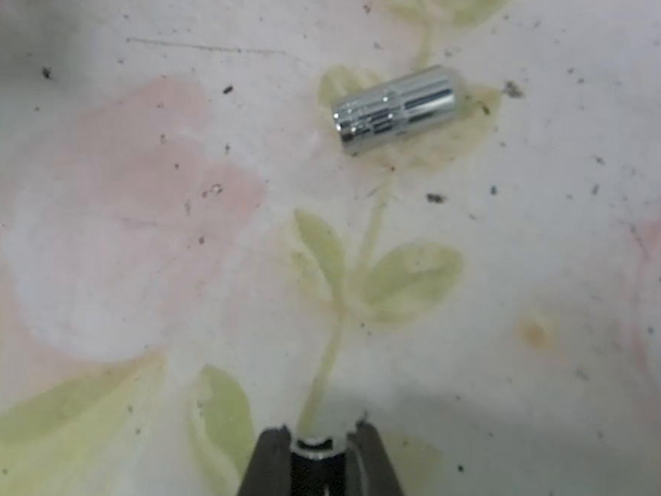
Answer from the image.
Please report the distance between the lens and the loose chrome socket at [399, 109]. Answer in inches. About 4.2 in.
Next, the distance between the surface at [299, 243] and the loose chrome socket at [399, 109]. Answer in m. Best guess: 0.035 m.
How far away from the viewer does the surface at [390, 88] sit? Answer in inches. The surface at [390, 88] sits about 4.3 in away.
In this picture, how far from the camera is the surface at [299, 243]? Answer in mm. Looks like 115 mm.
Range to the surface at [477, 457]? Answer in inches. Maybe 4.3 in.
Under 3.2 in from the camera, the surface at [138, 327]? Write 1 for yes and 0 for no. 0
